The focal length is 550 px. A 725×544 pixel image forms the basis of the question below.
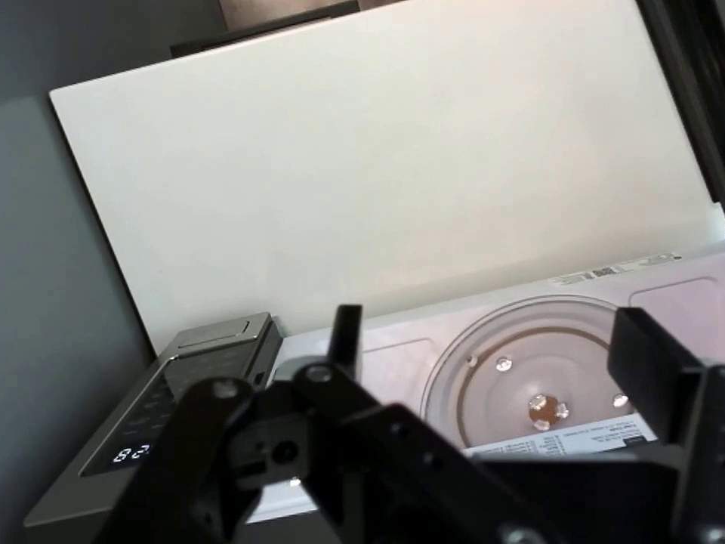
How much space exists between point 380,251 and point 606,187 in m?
0.238

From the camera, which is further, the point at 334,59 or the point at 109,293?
the point at 109,293

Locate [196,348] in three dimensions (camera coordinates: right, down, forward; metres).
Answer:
(-0.157, 0.073, 0.532)

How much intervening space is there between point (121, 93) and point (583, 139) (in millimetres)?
449

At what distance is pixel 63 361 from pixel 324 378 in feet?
1.493

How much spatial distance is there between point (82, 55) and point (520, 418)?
615mm

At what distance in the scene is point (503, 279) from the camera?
585mm

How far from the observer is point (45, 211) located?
510 mm

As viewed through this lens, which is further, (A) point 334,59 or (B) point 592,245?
(B) point 592,245

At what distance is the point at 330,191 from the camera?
56.2cm

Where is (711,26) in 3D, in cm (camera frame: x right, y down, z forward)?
(31.7, -22.3, 49.4)

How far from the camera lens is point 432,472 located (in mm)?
83

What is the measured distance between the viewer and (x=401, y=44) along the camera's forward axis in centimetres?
51.7

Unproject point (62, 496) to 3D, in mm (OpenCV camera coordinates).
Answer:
(-185, 138, 349)

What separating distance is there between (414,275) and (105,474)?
0.339m

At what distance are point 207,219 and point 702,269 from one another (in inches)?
19.69

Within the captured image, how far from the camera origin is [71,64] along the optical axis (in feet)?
1.940

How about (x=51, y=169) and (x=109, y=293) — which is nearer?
(x=51, y=169)

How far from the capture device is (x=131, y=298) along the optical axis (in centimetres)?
61.8

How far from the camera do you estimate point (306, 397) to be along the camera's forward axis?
11.3 cm

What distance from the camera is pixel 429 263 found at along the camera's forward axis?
0.582 metres
